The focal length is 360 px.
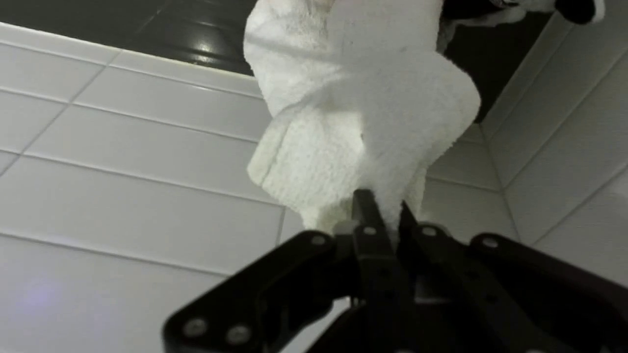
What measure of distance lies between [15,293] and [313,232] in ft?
0.739

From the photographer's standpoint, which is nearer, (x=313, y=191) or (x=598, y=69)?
(x=313, y=191)

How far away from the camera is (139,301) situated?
238 mm

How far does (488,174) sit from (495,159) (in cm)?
2.6

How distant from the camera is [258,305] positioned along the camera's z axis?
0.090 m

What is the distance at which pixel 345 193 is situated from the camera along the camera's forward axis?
154mm

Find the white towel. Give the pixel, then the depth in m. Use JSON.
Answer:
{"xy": [382, 98], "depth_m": 0.154}

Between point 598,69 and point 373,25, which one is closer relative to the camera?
point 373,25

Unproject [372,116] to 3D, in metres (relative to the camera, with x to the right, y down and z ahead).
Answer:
(0.024, -0.025, 0.153)

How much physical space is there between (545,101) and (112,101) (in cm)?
43.1

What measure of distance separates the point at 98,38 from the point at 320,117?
15.17 inches

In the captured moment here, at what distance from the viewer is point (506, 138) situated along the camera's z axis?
1.324 feet

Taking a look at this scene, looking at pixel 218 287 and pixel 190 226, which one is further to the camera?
pixel 190 226

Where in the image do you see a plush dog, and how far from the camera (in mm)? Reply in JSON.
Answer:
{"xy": [520, 14], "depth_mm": 312}

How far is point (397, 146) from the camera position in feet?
0.482

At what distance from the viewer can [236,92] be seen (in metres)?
0.407

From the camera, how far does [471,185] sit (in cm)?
38.4

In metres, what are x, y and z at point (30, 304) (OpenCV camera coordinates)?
(-0.179, 0.080, 0.226)

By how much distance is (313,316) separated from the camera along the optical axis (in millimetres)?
117
